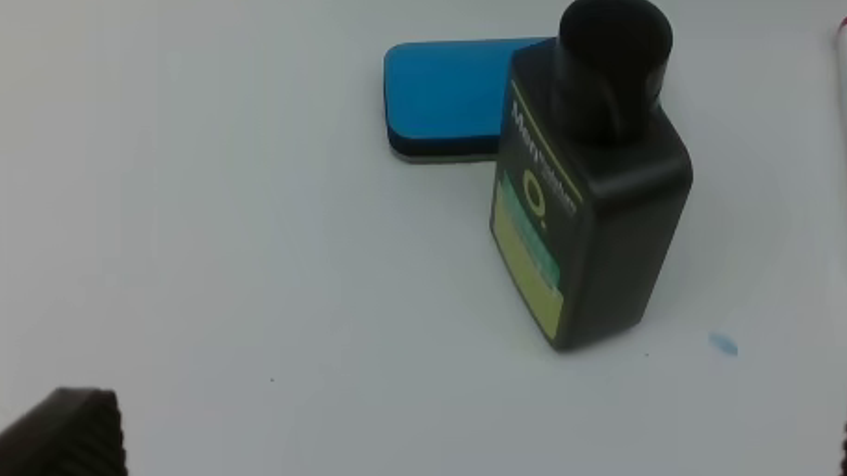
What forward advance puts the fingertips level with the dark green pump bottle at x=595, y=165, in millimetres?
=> 194 mm.
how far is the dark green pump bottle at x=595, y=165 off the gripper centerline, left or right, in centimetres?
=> Right by 4.0 cm.
